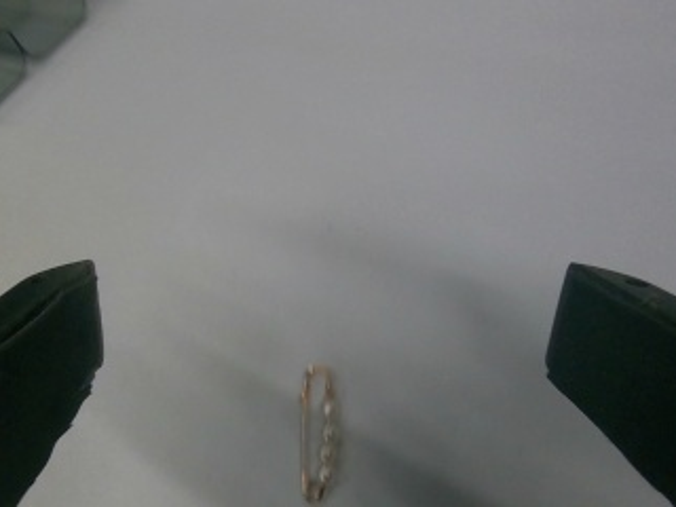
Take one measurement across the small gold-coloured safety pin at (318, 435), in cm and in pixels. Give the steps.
Real size ≈ 1.2 cm
Edge pixels: (301, 435), (341, 435)
Apparent size = 341 - 301 = 40 px
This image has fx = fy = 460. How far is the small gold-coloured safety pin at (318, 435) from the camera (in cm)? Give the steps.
Depth = focal length × real size / apparent size = 460 × 1.2 / 40 = 13.8 cm
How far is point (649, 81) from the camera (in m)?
0.17
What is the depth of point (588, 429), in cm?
11.8
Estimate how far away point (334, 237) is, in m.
0.17
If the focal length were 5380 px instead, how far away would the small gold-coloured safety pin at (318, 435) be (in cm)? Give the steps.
Depth = focal length × real size / apparent size = 5380 × 1.2 / 40 = 161.4 cm
